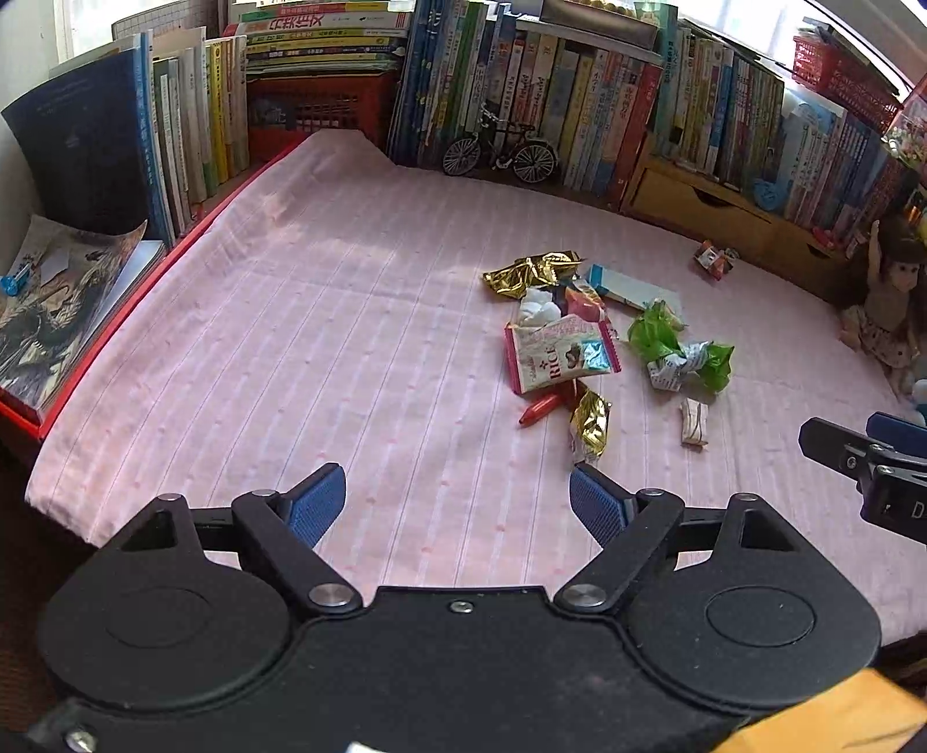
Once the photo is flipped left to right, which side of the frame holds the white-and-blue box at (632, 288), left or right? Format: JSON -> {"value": "left"}
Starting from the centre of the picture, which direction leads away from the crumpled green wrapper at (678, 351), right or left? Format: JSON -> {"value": "left"}
